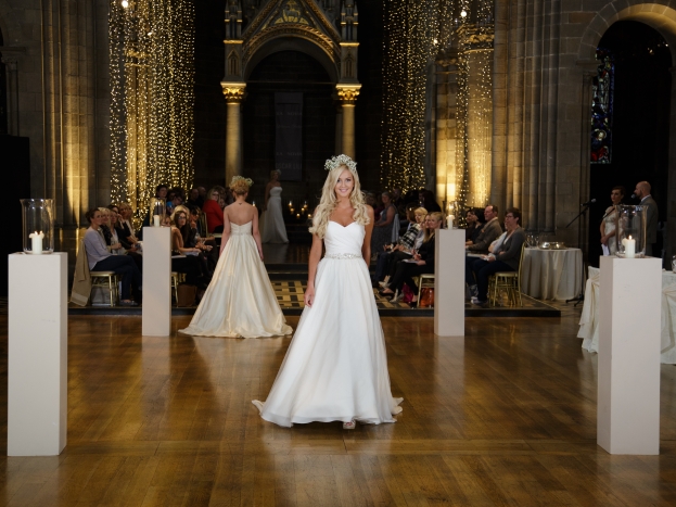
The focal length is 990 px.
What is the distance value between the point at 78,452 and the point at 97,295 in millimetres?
6515

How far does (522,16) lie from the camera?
1519 cm

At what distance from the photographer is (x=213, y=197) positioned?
16.9 m

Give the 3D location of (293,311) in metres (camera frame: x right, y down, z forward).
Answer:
(-0.53, 0.68, 11.66)

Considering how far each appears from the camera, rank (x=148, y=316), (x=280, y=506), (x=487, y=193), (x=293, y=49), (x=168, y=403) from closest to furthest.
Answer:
(x=280, y=506) → (x=168, y=403) → (x=148, y=316) → (x=487, y=193) → (x=293, y=49)

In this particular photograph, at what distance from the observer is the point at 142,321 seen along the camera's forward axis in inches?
386

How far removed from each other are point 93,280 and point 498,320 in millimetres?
4754

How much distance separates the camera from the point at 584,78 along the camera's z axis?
1459cm

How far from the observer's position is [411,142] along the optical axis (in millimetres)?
21718

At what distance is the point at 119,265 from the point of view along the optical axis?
38.2 ft

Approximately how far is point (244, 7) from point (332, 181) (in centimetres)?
1740

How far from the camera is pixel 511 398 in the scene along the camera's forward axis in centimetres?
694

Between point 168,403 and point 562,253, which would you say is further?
point 562,253

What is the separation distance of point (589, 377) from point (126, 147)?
10.7 metres

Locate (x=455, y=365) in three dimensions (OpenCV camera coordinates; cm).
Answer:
(99, 94, 831)

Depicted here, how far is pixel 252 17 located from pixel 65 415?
18.2m

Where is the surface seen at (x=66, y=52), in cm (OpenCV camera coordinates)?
(-394, -292, 1434)

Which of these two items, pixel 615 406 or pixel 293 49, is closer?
pixel 615 406

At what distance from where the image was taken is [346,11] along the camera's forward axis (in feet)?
73.6

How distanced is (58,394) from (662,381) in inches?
182

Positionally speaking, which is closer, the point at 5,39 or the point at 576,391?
the point at 576,391

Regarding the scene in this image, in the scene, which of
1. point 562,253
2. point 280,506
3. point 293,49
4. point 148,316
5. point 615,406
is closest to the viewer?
point 280,506

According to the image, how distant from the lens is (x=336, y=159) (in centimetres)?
635
